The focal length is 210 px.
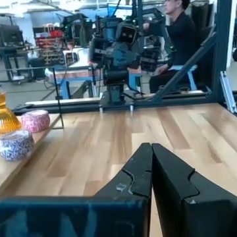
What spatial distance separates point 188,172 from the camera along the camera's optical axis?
0.07m

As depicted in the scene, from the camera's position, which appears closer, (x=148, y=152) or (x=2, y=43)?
(x=148, y=152)

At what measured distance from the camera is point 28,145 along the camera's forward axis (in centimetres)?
41.1

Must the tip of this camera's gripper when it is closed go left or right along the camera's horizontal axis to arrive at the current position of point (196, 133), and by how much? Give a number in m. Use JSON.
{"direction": "right", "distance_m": 0.185}

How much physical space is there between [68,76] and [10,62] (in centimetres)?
200.5

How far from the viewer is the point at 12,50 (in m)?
3.48

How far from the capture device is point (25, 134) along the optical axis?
420 mm

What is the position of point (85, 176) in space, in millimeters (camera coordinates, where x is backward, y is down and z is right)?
(-412, 112, -61)

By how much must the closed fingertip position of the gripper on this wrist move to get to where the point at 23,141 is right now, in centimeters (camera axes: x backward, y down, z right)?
(-29.5, 2.3, -19.2)

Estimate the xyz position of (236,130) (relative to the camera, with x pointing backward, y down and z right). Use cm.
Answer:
(-53.9, 3.2, 31.2)

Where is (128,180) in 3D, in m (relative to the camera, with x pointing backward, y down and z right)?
(-0.068, 0.020, 0.003)

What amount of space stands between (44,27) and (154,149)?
136.56 inches

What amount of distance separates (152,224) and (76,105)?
620 millimetres

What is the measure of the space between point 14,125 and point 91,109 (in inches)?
11.64

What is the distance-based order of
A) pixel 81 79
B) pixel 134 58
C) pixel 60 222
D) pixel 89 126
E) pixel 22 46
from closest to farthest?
pixel 60 222
pixel 134 58
pixel 89 126
pixel 81 79
pixel 22 46

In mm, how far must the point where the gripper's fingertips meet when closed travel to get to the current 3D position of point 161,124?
527

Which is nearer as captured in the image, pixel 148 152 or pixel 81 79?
pixel 148 152

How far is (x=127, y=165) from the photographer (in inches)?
3.16

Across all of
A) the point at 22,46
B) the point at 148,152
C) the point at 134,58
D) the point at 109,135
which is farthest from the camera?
the point at 22,46

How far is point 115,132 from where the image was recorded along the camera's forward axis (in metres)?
0.60

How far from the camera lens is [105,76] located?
0.74 meters

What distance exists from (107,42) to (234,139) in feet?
1.33

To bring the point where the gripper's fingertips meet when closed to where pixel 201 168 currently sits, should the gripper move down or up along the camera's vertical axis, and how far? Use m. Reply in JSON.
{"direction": "down", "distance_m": 0.077}

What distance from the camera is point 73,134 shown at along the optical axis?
612mm

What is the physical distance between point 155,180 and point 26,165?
0.44 meters

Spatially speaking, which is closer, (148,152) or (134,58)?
(148,152)

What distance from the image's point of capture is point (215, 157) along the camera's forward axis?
1.404ft
